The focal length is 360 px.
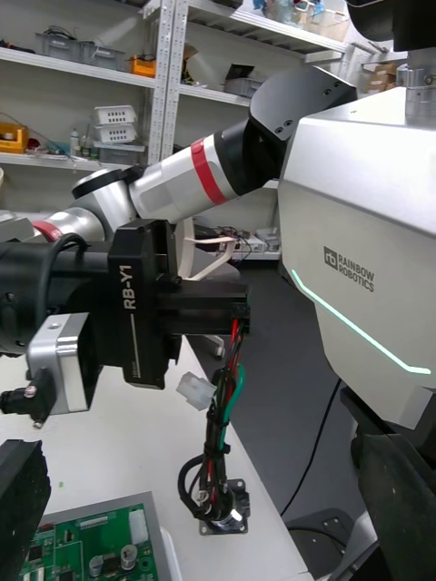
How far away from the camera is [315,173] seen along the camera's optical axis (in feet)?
0.920

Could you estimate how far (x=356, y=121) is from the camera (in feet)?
0.882

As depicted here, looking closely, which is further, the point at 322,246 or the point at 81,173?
the point at 81,173

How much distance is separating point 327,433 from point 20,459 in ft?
6.327

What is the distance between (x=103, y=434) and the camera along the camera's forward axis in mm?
587

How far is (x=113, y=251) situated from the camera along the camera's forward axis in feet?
0.669

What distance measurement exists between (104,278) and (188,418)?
0.492 m

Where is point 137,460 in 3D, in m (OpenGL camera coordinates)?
(-0.121, -0.269, -0.553)

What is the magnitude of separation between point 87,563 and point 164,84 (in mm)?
2848

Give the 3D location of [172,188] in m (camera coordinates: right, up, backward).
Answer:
(-0.057, 0.134, -0.472)

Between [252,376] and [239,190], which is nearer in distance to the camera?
[239,190]

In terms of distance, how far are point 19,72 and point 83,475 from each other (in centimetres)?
286.8

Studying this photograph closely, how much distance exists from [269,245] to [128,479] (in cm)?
343.6

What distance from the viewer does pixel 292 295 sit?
3.248 metres

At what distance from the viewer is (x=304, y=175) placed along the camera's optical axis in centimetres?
29.0

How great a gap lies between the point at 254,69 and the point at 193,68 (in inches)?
20.98

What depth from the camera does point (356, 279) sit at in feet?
0.864

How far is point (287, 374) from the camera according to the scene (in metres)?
2.181

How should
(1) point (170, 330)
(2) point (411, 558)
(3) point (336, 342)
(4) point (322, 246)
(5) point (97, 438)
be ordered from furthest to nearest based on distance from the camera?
(5) point (97, 438), (3) point (336, 342), (4) point (322, 246), (1) point (170, 330), (2) point (411, 558)

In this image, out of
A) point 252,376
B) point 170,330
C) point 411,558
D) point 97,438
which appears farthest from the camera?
point 252,376

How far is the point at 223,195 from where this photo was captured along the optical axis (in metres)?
0.472

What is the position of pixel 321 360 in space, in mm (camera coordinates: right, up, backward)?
(704, -478, -2363)

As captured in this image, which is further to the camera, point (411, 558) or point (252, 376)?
point (252, 376)
